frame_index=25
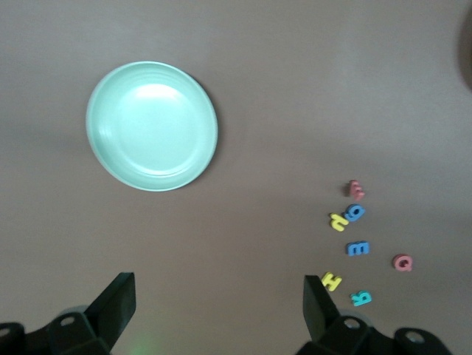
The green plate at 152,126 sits 355 mm from the gripper's fingertips.
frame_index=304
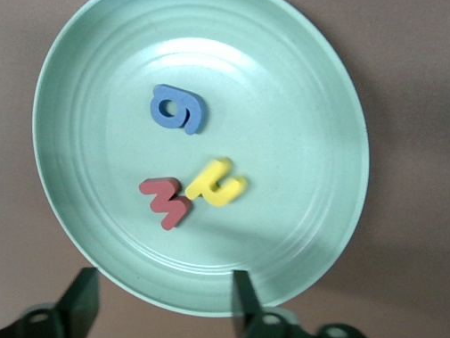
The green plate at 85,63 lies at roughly 214 mm from the camera.
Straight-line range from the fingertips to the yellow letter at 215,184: 73 mm.
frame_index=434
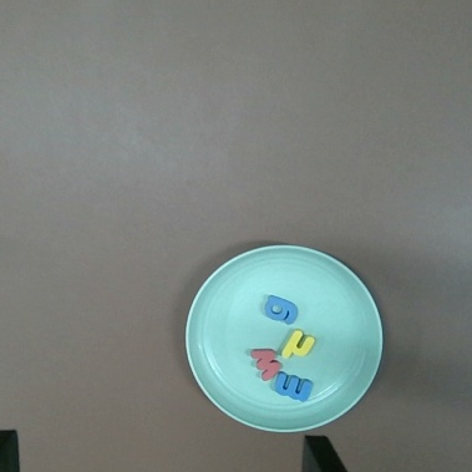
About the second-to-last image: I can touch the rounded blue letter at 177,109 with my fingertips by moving 5 mm right, 91 mm up and 45 mm forward.
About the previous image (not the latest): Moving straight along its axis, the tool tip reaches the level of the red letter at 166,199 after 60 mm.
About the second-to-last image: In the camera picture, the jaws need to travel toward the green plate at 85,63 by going up.
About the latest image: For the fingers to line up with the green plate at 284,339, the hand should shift 109 mm right.
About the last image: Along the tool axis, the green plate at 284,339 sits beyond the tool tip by 351 mm.
